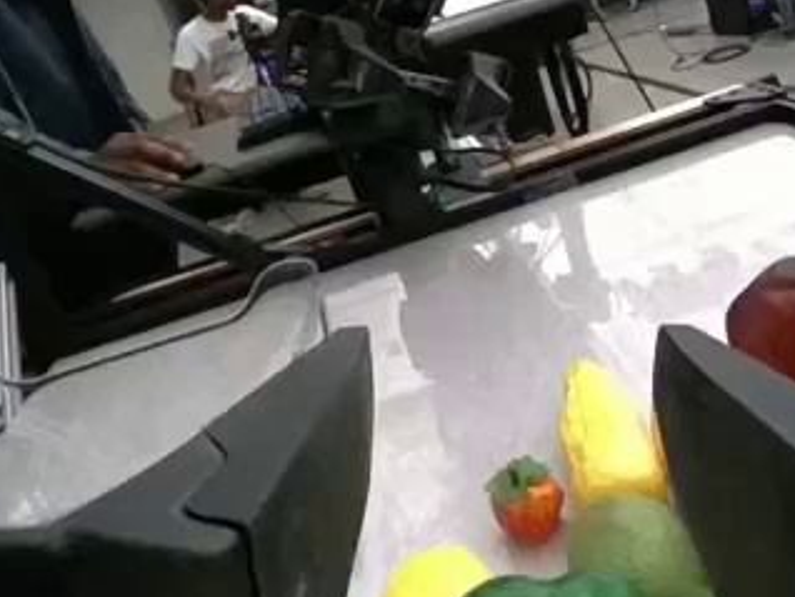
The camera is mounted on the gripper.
[INFO] estimated width of the small strawberry located at (x=523, y=493): 1.2in.
[INFO] the small strawberry located at (x=523, y=493) z distance from camera: 13.9in.
